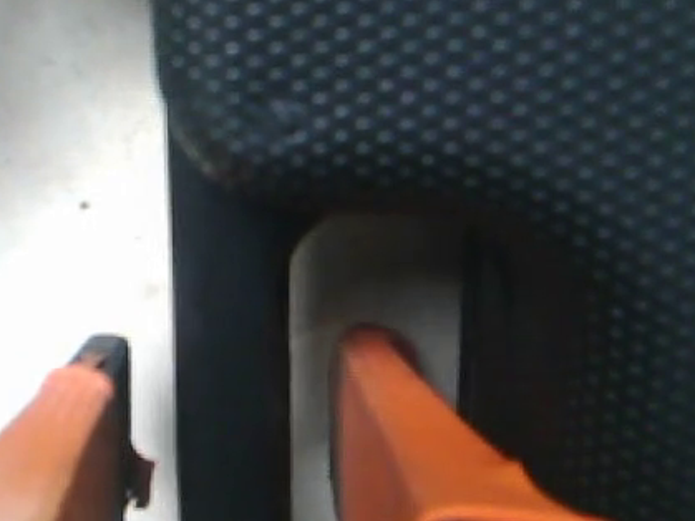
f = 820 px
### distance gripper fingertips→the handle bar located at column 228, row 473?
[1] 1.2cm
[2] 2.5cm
1

